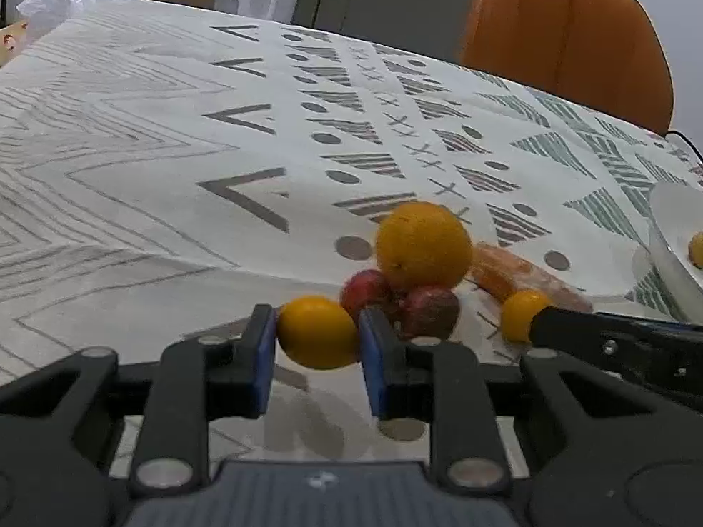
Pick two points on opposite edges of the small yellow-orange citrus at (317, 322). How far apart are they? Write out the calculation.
Real size ~ 2.1 cm
Endpoints: (317, 295), (317, 370)
Size in pixels = 370 - 295 = 75 px
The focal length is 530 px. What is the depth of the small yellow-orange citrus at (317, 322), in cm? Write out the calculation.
Distance = focal length * real size / size in pixels = 530 * 2.1 / 75 = 14.8 cm
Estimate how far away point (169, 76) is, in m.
0.346
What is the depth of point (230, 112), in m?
0.321
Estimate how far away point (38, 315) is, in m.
0.163
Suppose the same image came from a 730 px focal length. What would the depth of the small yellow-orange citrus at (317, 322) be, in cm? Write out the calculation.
Distance = focal length * real size / size in pixels = 730 * 2.1 / 75 = 20.4 cm
